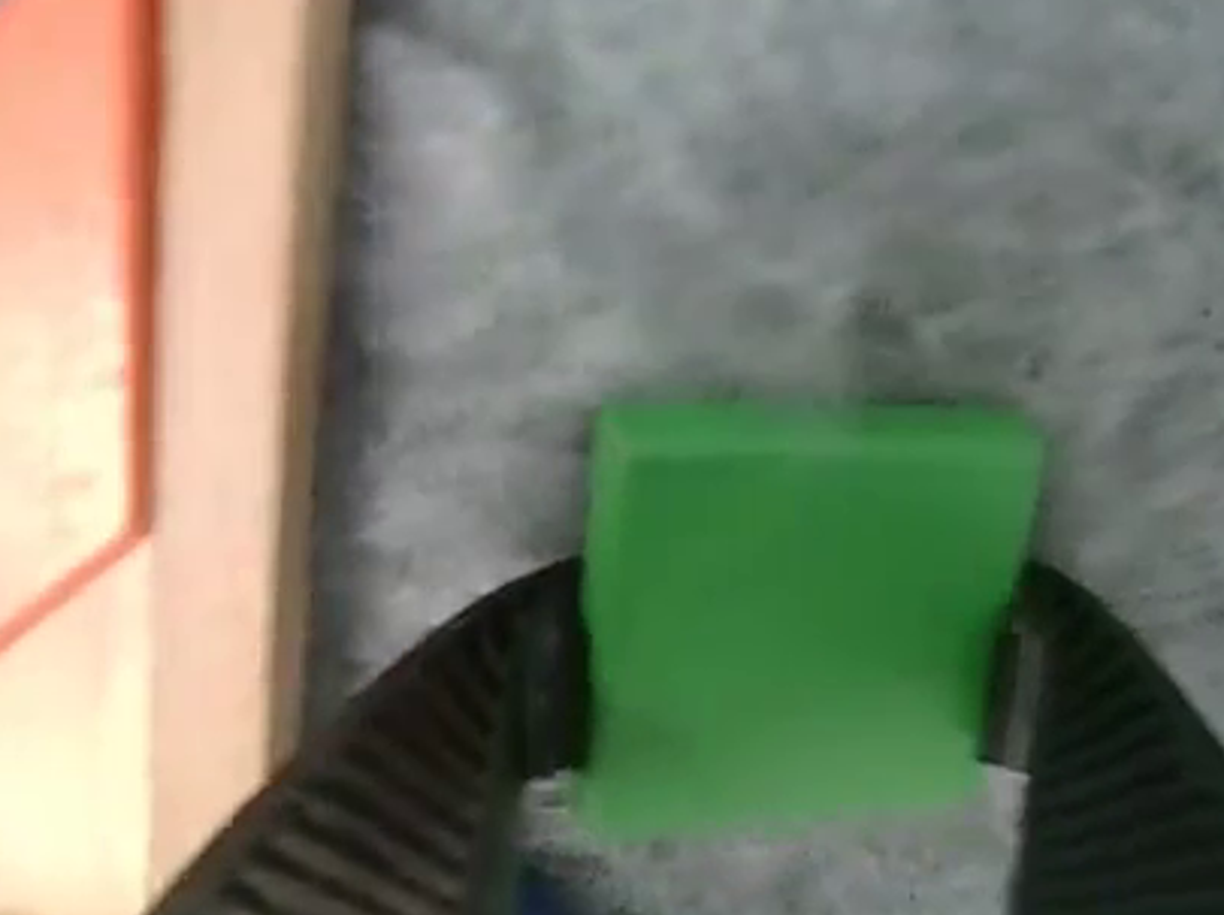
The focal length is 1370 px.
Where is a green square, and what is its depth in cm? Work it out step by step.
Pixel: (802, 575)
Opposite edges: (587, 619), (998, 625)
Size in pixels = √((998 − 587)² + (625 − 619)²) = 411 px
Physical size ≈ 3.3 cm
Distance = focal length × physical size / size in pixels = 1370 × 3.3 / 411 = 11.0 cm
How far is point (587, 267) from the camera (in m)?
0.108
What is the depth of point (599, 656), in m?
0.107
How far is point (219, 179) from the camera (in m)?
0.097
